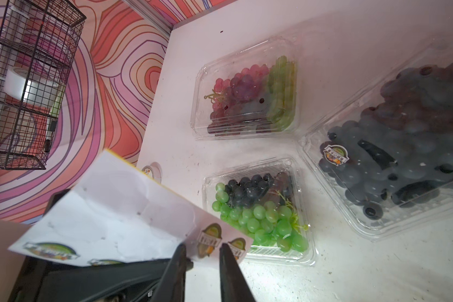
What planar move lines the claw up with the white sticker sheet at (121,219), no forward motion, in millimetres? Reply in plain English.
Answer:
The sideways and vertical offset from the gripper's axis to the white sticker sheet at (121,219) is 36 mm left and 28 mm up.
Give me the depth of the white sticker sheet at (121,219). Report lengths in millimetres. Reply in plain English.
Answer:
From the lens, the white sticker sheet at (121,219) is about 79 mm away.
